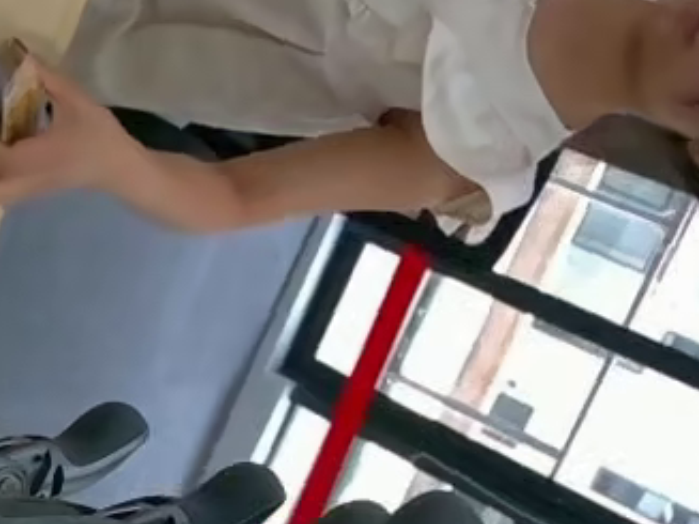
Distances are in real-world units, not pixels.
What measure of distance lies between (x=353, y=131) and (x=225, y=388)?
271.5cm

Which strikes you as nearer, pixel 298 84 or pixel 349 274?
pixel 298 84

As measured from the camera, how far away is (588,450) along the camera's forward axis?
11.627 ft

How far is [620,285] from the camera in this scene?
356.5 centimetres

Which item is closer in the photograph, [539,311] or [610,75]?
[610,75]

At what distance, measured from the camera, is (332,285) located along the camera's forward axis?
379.7 centimetres

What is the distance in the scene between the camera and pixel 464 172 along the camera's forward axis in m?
0.844

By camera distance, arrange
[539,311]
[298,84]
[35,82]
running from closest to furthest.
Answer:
[35,82]
[298,84]
[539,311]

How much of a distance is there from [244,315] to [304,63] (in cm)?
251.5

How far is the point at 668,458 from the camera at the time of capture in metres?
3.435

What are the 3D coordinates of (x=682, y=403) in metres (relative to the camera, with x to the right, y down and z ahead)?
(1.174, 0.508, 3.445)

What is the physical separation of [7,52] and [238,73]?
1.082ft

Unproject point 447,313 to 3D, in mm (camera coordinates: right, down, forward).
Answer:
(386, 213, 3846)

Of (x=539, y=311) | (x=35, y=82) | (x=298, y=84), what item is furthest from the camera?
(x=539, y=311)

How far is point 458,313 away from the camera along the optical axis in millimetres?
3832

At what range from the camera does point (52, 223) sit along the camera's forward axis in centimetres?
200.6

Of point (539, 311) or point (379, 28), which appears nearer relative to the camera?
point (379, 28)

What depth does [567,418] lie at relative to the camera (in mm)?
3604

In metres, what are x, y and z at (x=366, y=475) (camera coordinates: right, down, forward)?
(0.060, 0.889, 3.836)

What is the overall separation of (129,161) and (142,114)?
31.6 cm

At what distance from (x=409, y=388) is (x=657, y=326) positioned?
0.980m

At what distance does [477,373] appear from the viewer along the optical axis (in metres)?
3.768

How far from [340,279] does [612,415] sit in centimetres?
115.1
